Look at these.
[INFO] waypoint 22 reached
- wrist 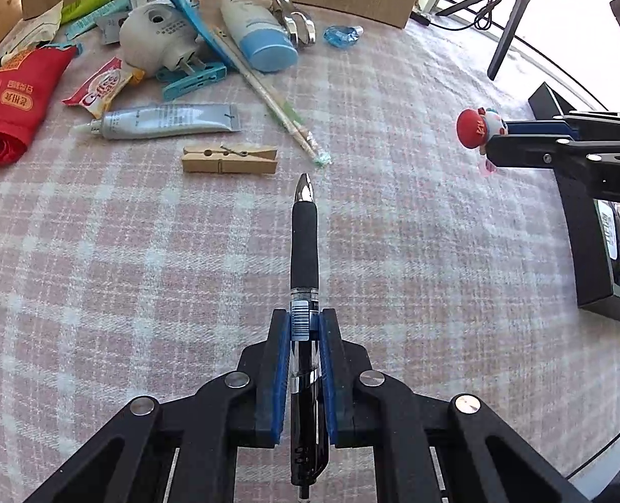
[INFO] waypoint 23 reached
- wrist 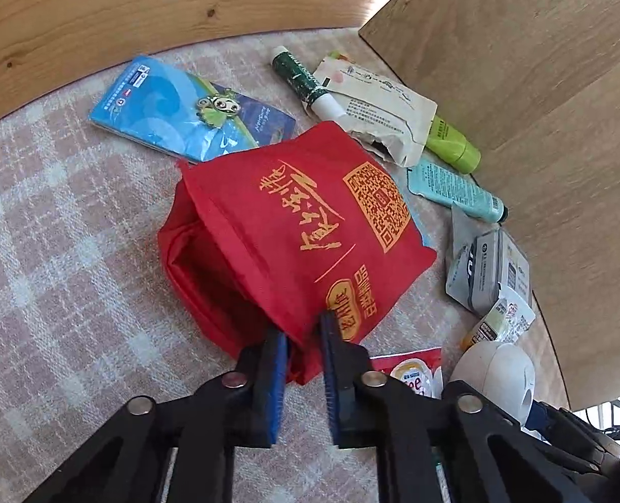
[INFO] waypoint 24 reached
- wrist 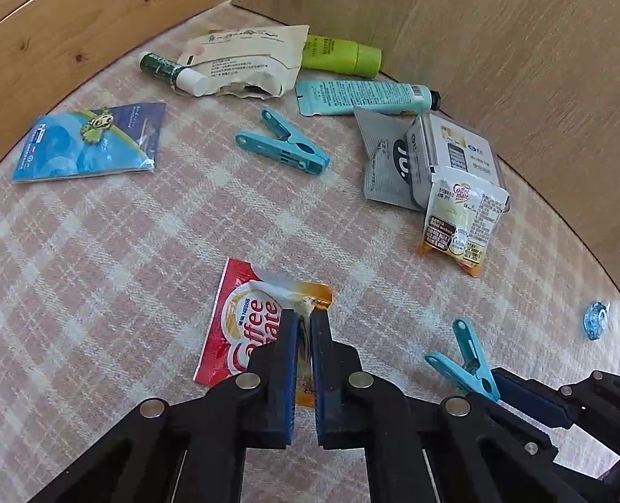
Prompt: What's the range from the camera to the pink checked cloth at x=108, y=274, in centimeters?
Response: about 13.5 cm

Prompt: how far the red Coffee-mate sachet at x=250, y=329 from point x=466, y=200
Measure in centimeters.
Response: about 13.4 cm

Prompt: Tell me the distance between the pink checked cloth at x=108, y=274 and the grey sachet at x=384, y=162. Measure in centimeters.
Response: about 16.8 cm

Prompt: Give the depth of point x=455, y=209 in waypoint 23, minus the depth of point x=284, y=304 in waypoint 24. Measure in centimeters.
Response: 6.5 cm

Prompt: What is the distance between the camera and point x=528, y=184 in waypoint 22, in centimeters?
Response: about 25.9 cm

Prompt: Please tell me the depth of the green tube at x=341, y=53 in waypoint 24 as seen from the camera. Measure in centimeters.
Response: about 20.0 cm

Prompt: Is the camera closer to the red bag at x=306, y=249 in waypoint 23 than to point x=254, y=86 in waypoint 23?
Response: yes

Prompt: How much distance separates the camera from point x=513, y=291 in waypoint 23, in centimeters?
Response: about 18.3 cm

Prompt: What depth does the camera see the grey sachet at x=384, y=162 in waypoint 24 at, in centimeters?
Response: about 17.9 cm

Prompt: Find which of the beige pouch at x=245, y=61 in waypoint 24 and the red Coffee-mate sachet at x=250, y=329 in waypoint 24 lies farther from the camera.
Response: the beige pouch

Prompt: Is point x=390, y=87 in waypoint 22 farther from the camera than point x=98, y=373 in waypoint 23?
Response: yes

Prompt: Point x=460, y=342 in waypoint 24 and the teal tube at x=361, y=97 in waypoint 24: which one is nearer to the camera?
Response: point x=460, y=342 in waypoint 24

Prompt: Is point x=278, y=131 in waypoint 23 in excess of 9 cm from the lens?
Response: yes

